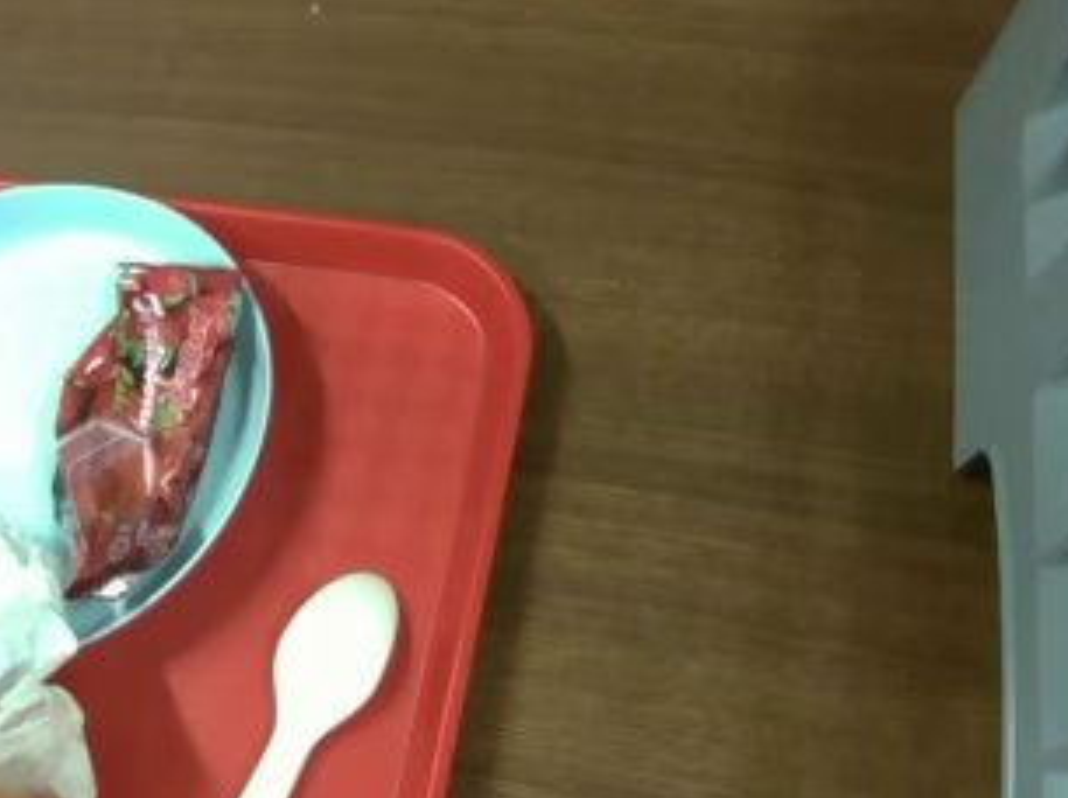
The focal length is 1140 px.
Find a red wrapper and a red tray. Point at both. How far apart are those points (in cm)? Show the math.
Red wrapper: pixel (138, 411), depth: about 37.8 cm
Red tray: pixel (393, 306), depth: about 40.3 cm
Gap across the image: about 9.3 cm
Depth gap = 40.3 - 37.8 = 2.5 cm
Distance = sqrt(gap across the image^2 + depth gap^2) = sqrt(9.3^2 + 2.5^2) = 9.6 cm
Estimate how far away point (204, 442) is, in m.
0.374
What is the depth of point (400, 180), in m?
0.431
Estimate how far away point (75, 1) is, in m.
0.493
